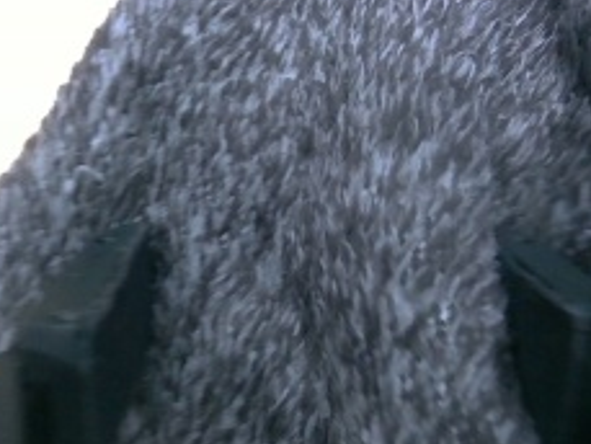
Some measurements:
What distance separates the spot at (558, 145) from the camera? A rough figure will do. Approx. 98 millimetres.
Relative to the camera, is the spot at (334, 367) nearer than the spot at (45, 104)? Yes.
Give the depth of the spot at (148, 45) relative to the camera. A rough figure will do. Approx. 95 millimetres.
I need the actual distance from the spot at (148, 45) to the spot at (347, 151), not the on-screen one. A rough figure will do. Approx. 38 millimetres.
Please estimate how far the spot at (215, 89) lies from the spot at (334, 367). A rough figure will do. Approx. 50 millimetres.
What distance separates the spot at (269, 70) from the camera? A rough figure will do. Approx. 96 millimetres.
